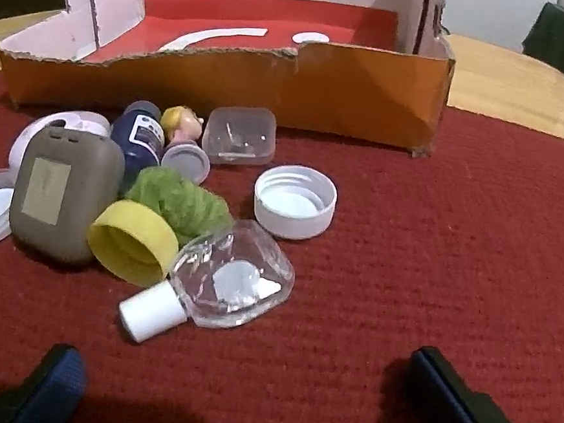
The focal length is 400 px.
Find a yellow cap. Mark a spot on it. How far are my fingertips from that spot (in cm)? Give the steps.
Where the fingertips would meet: at (244, 348), depth ~ 12.9 cm
Yellow cap: at (134, 240), depth ~ 12.3 cm
Ahead = object depth - fingertip depth = 12.3 - 12.9 = -0.6 cm
Right of the fingertips ~ -3.5 cm
Down from the fingertips ~ -3.6 cm
Distance = sqrt(ahead**2 + right**2 + down**2) = sqrt((-0.6)**2 + (-3.5)**2 + (-3.6)**2) = 5.1 cm
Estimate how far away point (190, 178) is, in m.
0.170
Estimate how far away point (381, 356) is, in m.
0.116
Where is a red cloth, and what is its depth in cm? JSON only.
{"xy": [441, 276], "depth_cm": 13.8}
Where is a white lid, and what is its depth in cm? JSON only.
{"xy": [295, 200], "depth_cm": 15.5}
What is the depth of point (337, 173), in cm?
18.0
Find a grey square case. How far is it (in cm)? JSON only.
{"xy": [66, 195], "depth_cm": 12.9}
